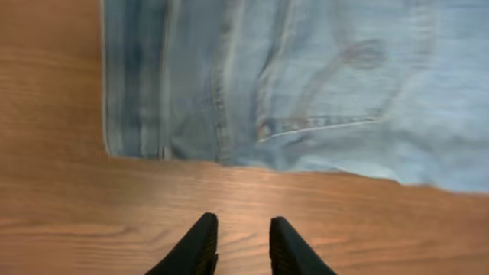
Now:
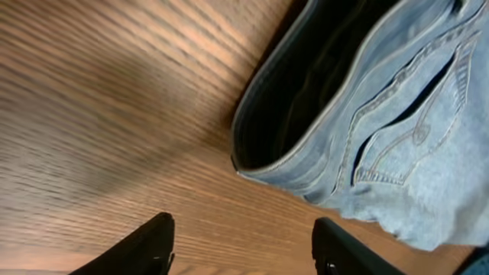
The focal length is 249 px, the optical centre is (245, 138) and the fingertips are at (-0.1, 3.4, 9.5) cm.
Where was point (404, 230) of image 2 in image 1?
[391, 171]
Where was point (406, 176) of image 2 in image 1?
[386, 108]
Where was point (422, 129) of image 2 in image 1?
[360, 49]
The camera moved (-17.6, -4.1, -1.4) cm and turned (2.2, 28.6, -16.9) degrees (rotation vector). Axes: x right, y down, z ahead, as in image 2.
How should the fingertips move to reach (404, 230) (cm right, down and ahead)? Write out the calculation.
Same point in image 1: (391, 171)
Lens distortion: small
With the camera's turn undone = (391, 171) rotated by (-2.2, -28.6, 16.9) degrees = (240, 195)
Disparity in x = 240 - 404 = -164 px
Pixels from centre = 240 - 245 = -5 px
Depth = (focal length * move right - pixels from centre * move ahead) / disparity = (249 * (-17.6) - (-5) * (-1.4)) / (-164) = (-4382.4 - 7) / (-164) = -4389.4 / (-164) = 26.8 cm
Right of the camera ~ 17.3 cm
Down from the camera ~ 10.0 cm
From the fingertips = (right, down, depth) - fingertips = (17.3, 10.0, 26.8) - (-0.1, 3.4, 9.5) = (17.4, 6.6, 17.3) cm
Would closing now pinch that exact spot? no
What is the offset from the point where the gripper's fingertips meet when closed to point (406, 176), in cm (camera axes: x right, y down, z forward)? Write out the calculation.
Same point in image 1: (386, 108)
Lens distortion: small
With the camera's turn undone = (386, 108) rotated by (-2.2, -28.6, 16.9) degrees = (251, 141)
Disparity in x = 251 - 406 = -155 px
Pixels from centre = 251 - 245 = 6 px
Depth = (focal length * move right - pixels from centre * move ahead) / disparity = (249 * (-17.6) - 6 * (-1.4)) / (-155) = (-4382.4 - (-8.4)) / (-155) = -4374 / (-155) = 28.2 cm
Right of the camera ~ 18.5 cm
Down from the camera ~ 4.4 cm
From the fingertips = (right, down, depth) - fingertips = (18.5, 4.4, 28.2) - (-0.1, 3.4, 9.5) = (18.6, 1.0, 18.7) cm
Would closing now pinch that exact spot? no
